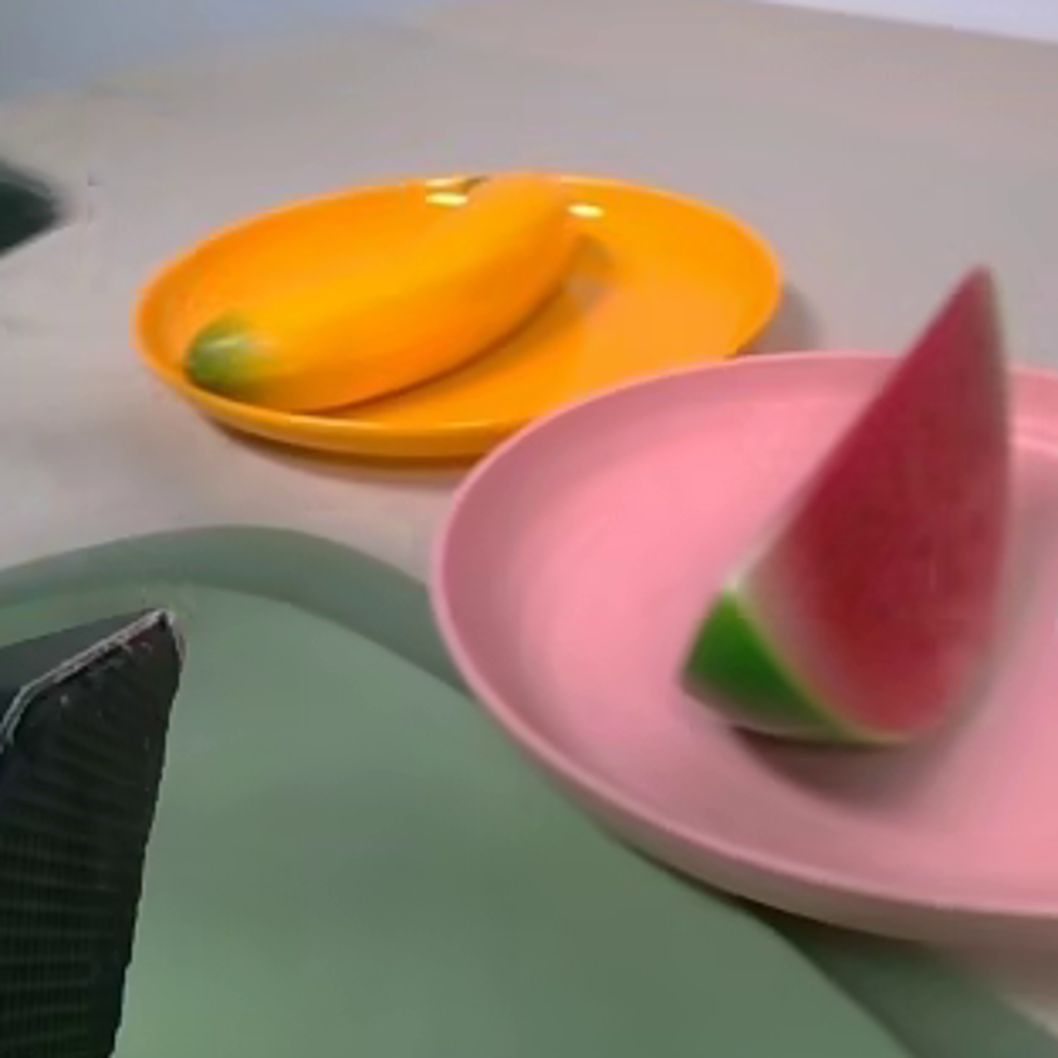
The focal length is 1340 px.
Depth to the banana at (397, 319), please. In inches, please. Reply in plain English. That's 15.0 in.
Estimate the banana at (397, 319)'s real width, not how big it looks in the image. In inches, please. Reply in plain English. That'd be about 1.5 in.
